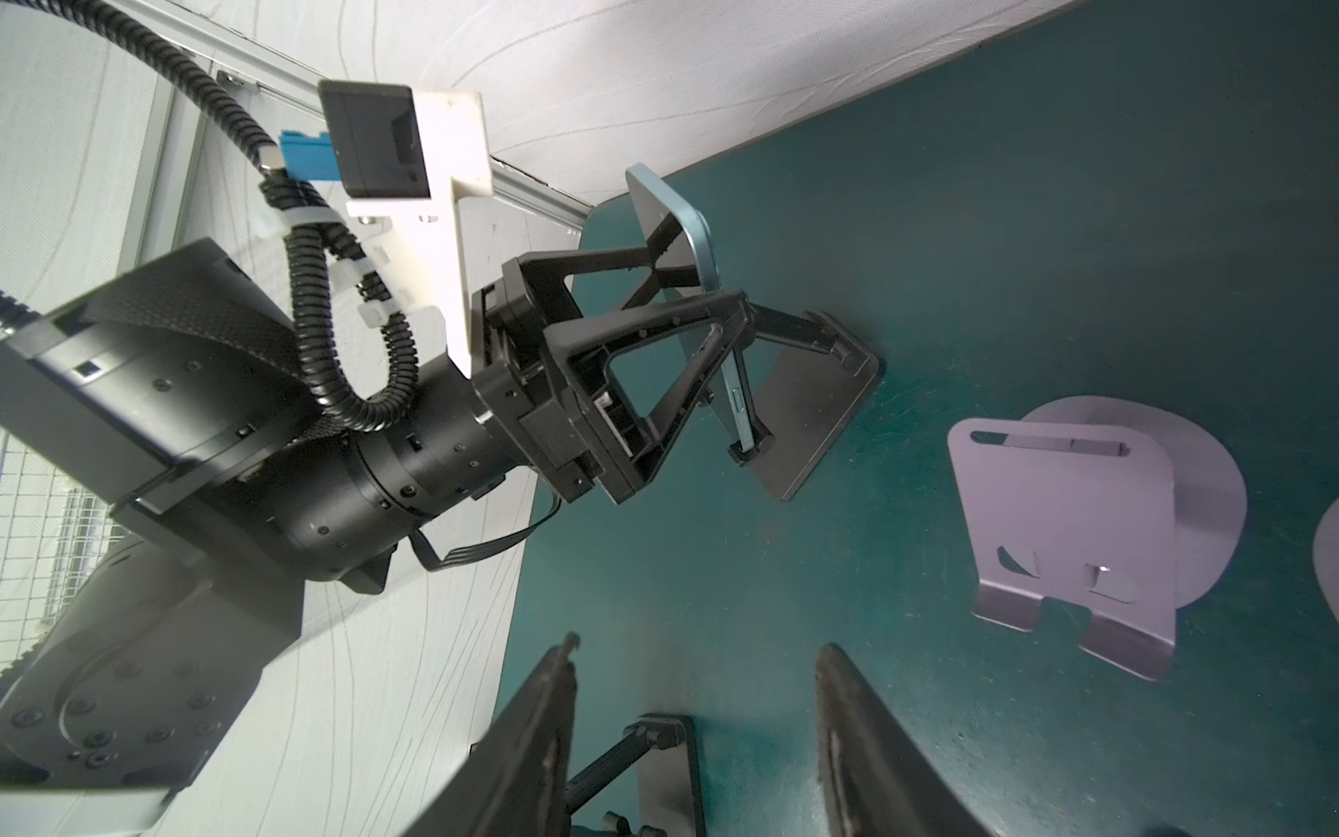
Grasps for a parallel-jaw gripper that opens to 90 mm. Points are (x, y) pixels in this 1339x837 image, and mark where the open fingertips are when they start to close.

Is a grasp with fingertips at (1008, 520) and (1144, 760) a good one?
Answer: No

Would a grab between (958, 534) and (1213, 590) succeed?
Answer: Yes

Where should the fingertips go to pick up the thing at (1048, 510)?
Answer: [[944, 517], [1234, 575]]

